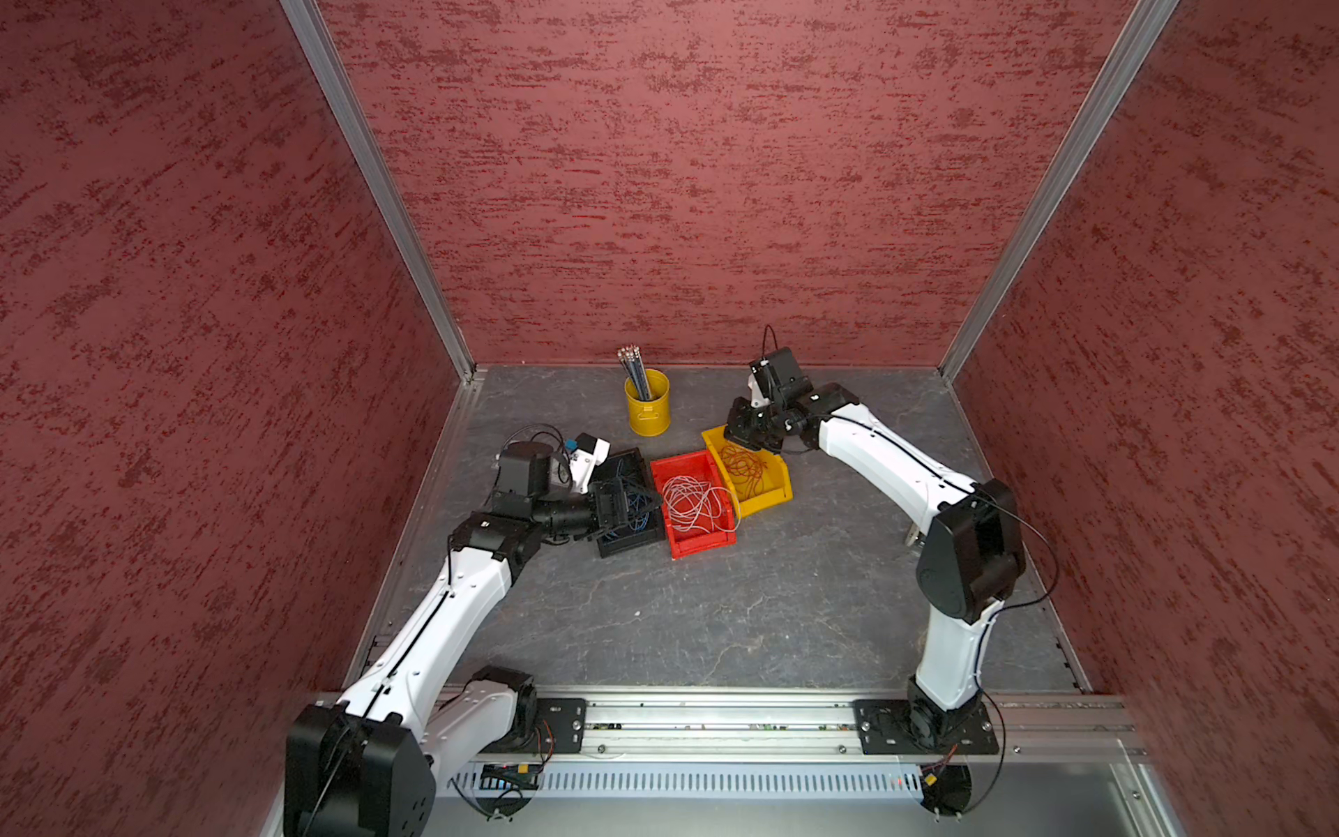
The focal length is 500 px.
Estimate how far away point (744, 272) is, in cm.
106.0
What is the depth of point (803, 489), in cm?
102.1
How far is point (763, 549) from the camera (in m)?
0.94
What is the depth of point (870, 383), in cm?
121.5
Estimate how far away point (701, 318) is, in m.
1.16
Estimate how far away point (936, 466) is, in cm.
54.4
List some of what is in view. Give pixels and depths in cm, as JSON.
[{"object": "blue cable", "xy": [635, 503], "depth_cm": 94.9}, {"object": "white cable tangle", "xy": [715, 586], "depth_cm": 89.8}, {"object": "yellow metal cup", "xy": [653, 417], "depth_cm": 104.4}, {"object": "bundle of metal rods", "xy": [631, 356], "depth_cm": 100.7}, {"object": "yellow plastic bin", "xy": [759, 479], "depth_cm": 103.7}, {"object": "red plastic bin", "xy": [699, 513], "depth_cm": 97.2}]
